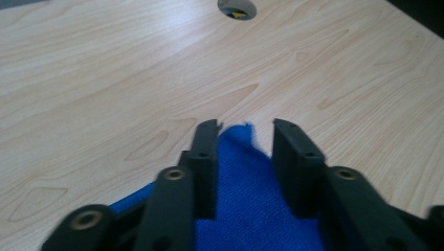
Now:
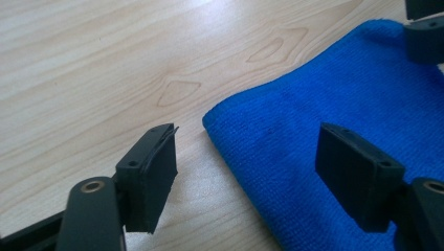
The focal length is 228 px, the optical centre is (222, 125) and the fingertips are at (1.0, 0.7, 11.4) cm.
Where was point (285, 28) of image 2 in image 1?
[173, 119]
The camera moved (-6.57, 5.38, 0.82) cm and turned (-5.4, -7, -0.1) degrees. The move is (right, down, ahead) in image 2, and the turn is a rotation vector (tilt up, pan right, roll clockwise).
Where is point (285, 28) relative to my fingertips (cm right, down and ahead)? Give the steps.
In image 1: (173, 119)
Lens distortion: small
Without the rotation = (173, 119) rotated by (5.4, 7, 0.1) degrees = (201, 98)
Parallax in x = 201 - 285 = -84 px
Pixels from centre = 201 - 222 = -21 px
Depth = (focal length · move right - pixels from centre · move ahead) / parallax = (228 · (-6.57) - (-21) · 0.82) / (-84) = (-1497.96 - (-17.22)) / (-84) = -1480.74 / (-84) = 17.6 cm
Right of the camera = (x - centre x) · depth / focal length = (285 - 222) · 17.6 / 228 = 4.9 cm
Down from the camera = (y - centre y) · depth / focal length = (28 - 125) · 17.6 / 228 = -7.5 cm
From the fingertips = (right, down, depth) - fingertips = (4.9, -7.5, 17.6) - (1.0, 0.7, 11.4) = (3.9, -8.2, 6.2) cm
Between the fingers? no
